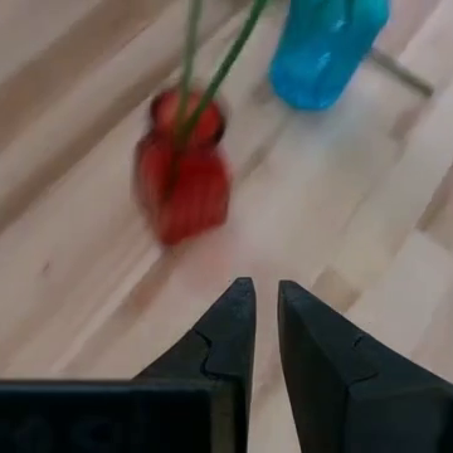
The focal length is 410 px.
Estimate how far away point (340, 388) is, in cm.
6.6
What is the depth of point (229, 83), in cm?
32.8
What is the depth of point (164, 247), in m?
0.278
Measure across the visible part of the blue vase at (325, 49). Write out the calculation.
True span ~ 5.8 cm
Edge pixels: (283, 36), (361, 60)
Span in pixels = sqrt((361 - 283)**2 + (60 - 36)**2) = 82 px
